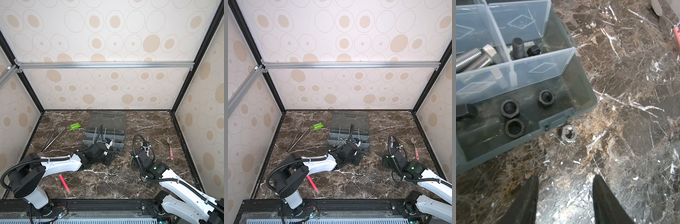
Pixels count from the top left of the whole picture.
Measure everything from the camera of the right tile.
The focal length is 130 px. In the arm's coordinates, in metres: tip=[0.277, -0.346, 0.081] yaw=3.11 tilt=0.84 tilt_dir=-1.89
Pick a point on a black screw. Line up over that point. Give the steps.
Black screw: pixel (517, 47)
Going straight down, the gripper lands at: (547, 174)
Offset right in the image ≈ -0.047 m
Offset up in the image ≈ 0.133 m
Image right, in the arm's axes = (cos(yaw), sin(yaw)) = (cos(3.11), sin(3.11)) = (-1.000, 0.032)
Image up, in the arm's axes = (-sin(yaw), cos(yaw)) = (-0.032, -1.000)
Move = offset right × image right + offset up × image up = -0.047 × (-1.000, 0.032) + 0.133 × (-0.032, -1.000) = (0.043, -0.135) m
New position = tip + move = (0.277, -0.346) + (0.043, -0.135) = (0.320, -0.481) m
Distance to move = √(0.043² + (-0.135)²) = 0.142 m
Lined up already (within 0.02 m)? 0.142 ≥ 0.02, so no
